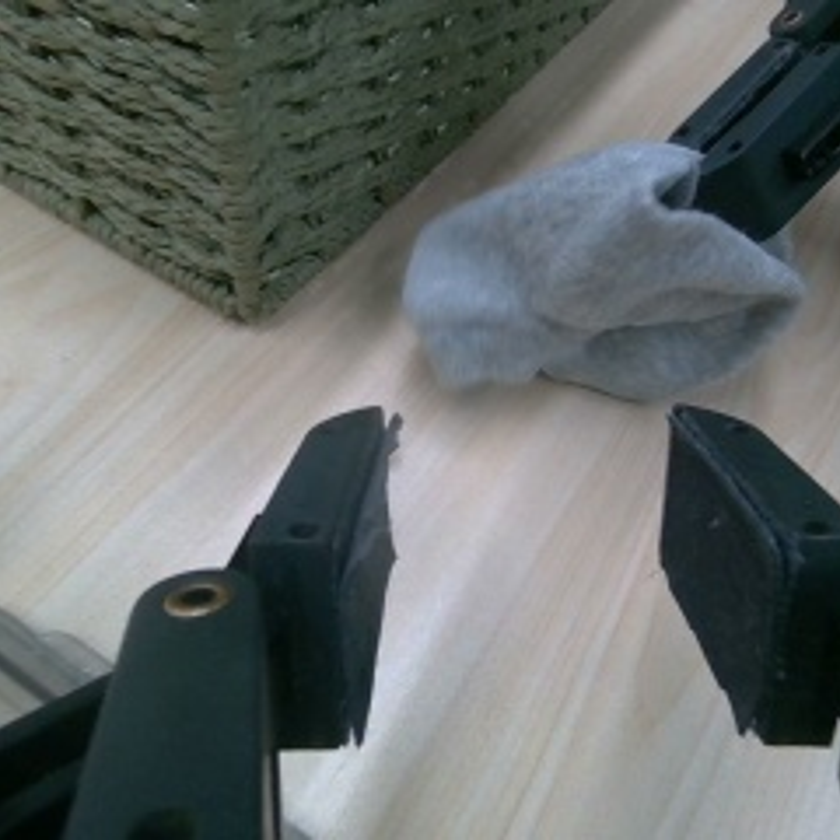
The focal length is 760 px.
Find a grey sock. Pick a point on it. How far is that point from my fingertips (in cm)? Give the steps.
Where the fingertips would meet: at (525, 464), depth ≈ 11.2 cm
Grey sock: at (582, 285), depth ≈ 16.1 cm
Forward = object depth - fingertip depth = 16.1 - 11.2 = 4.9 cm
Right of the fingertips ≈ 1.7 cm
Down from the fingertips ≈ -3.5 cm
Total distance = sqrt(forward^2 + right^2 + down^2) = sqrt(4.9^2 + 1.7^2 + (-3.5)^2) = 6.3 cm
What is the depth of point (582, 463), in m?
0.19
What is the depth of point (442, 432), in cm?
19.1
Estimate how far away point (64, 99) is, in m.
0.18
